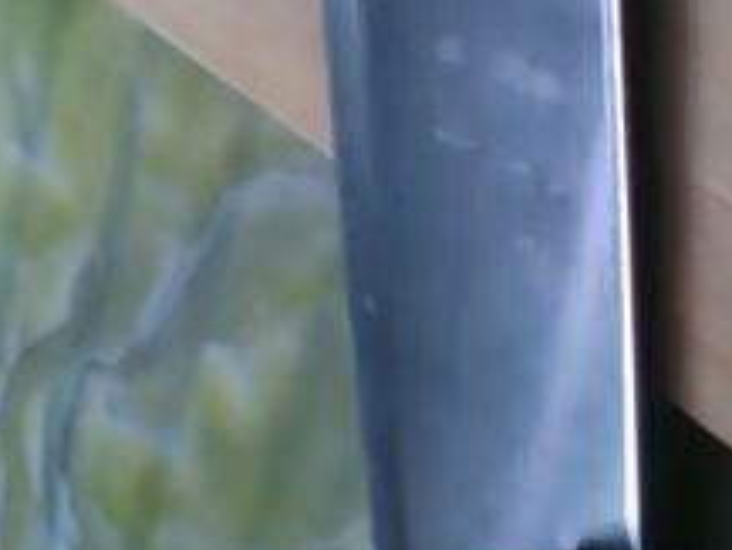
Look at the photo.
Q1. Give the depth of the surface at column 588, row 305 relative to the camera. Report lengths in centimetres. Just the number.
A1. 22.7

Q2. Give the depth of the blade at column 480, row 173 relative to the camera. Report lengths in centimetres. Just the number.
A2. 23.4

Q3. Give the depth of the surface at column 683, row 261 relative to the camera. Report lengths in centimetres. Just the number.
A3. 22.9

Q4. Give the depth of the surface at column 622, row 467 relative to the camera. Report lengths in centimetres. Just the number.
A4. 22.7

